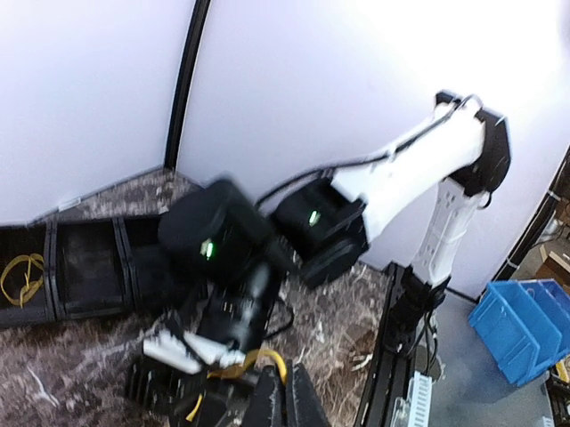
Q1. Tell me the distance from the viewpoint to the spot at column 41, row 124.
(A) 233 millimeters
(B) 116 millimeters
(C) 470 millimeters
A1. C

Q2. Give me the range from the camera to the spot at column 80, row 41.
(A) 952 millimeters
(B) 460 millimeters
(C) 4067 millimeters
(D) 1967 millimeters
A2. B

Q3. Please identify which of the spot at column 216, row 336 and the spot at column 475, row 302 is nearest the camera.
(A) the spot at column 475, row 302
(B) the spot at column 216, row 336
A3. B

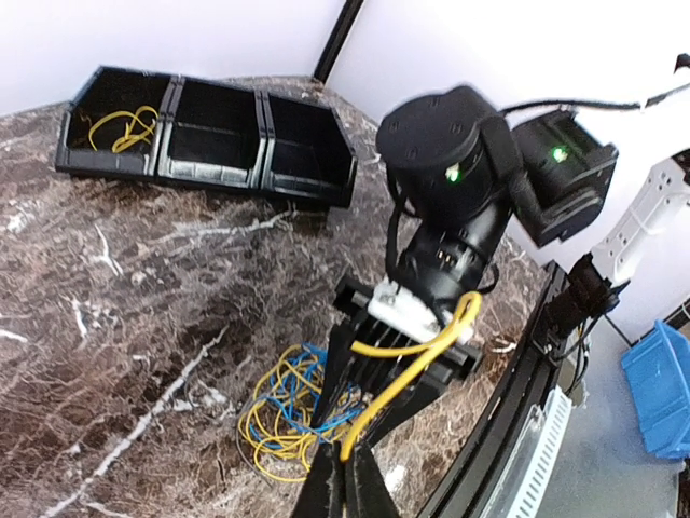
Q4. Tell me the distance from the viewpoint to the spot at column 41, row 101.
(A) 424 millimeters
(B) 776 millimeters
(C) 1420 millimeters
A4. A

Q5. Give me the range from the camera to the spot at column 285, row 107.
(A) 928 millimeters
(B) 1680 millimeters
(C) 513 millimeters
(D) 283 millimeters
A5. C

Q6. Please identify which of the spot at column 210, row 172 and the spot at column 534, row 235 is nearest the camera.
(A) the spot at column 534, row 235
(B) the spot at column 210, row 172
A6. A

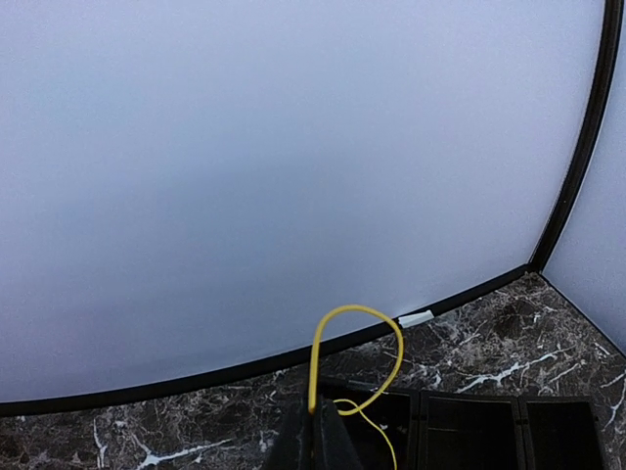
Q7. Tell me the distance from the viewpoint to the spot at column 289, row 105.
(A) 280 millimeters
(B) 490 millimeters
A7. A

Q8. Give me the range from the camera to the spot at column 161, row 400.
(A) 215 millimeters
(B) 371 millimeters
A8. B

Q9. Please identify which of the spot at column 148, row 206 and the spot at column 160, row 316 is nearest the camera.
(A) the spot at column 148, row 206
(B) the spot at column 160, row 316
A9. A

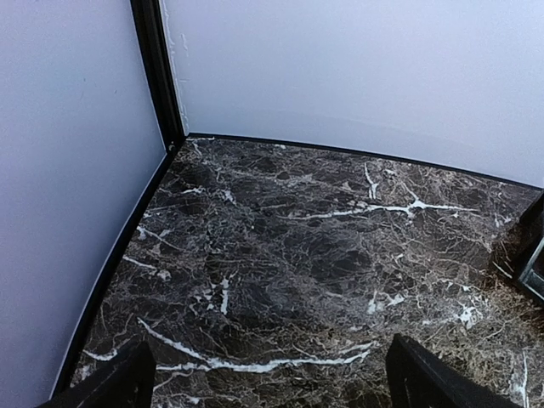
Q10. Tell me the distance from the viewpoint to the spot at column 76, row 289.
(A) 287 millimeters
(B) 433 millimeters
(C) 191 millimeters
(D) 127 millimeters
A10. A

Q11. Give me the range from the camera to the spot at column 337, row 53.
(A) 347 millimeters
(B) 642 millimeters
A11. A

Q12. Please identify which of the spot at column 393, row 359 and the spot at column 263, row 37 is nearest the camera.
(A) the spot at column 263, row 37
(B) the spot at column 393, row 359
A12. B

